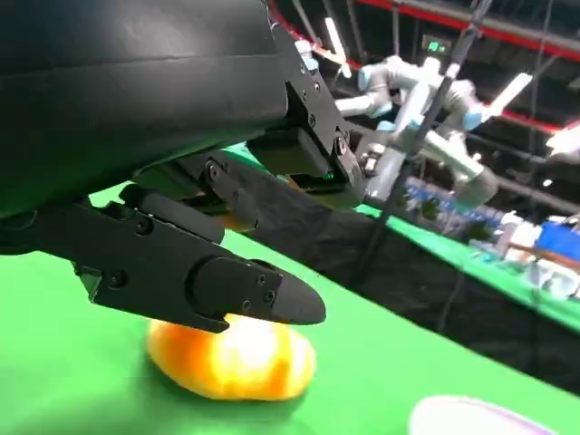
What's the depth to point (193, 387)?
About 17.8 centimetres
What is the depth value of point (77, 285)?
About 25.8 centimetres
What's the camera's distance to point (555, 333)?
About 82.2 centimetres
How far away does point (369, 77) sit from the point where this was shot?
About 180.6 centimetres
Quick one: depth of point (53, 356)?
About 18.3 centimetres
